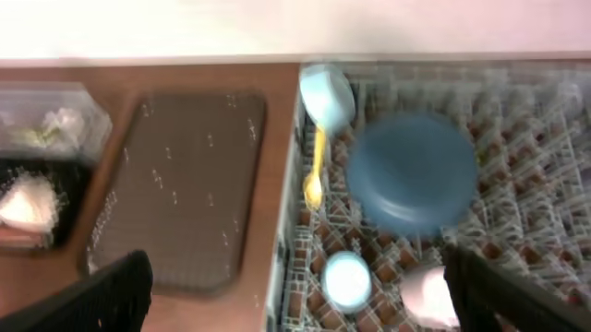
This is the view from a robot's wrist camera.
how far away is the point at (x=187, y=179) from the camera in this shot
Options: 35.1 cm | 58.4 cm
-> 58.4 cm
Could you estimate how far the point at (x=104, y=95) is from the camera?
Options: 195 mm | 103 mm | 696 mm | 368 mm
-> 696 mm
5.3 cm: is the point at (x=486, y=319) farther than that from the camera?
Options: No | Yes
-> Yes
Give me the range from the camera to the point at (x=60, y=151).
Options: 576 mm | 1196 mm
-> 576 mm
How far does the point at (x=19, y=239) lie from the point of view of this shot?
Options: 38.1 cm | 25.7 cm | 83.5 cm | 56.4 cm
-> 56.4 cm
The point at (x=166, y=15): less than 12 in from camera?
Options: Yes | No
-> No
